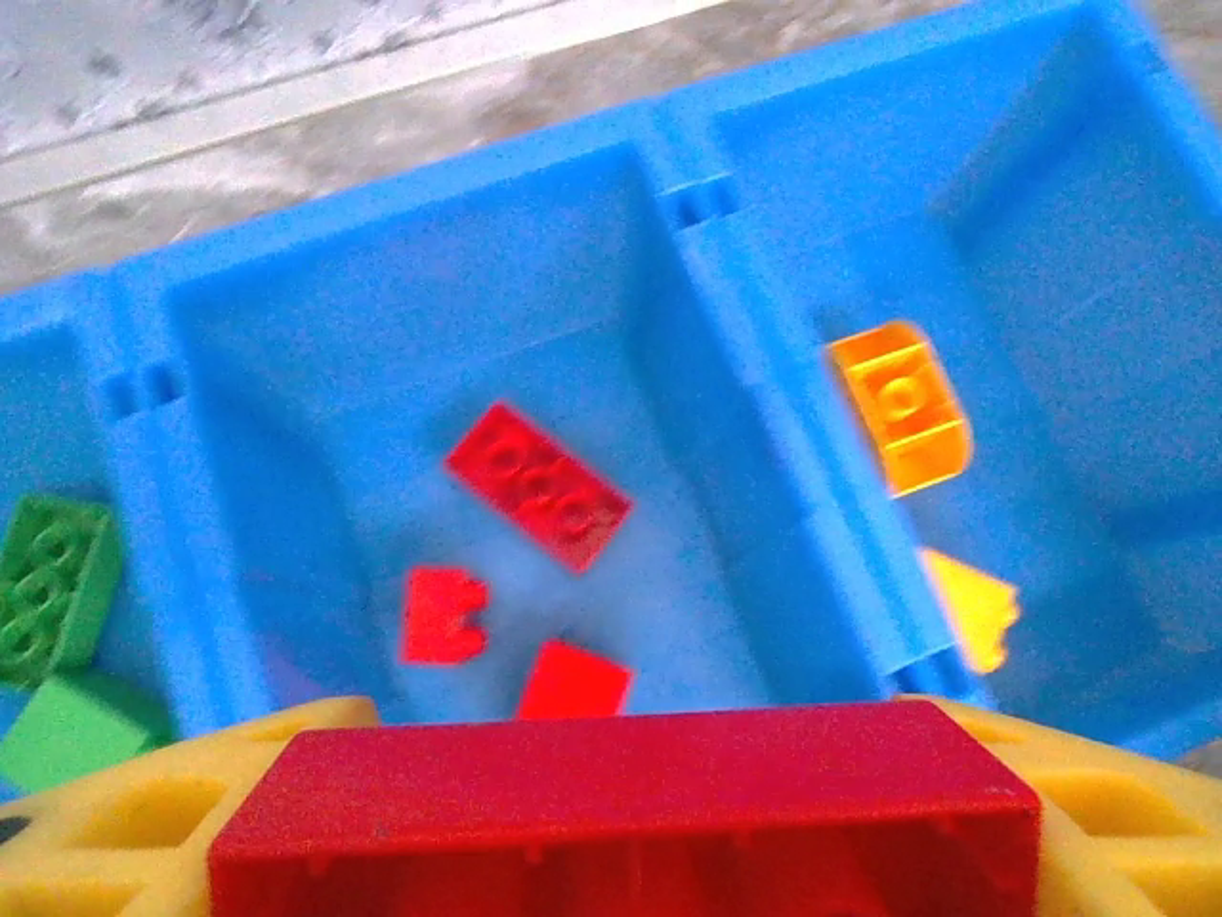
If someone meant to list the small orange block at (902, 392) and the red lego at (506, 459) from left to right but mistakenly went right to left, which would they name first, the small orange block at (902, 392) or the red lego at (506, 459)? the small orange block
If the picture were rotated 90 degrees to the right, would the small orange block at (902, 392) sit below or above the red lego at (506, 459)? below
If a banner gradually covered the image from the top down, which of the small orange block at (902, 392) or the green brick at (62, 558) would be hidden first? the small orange block
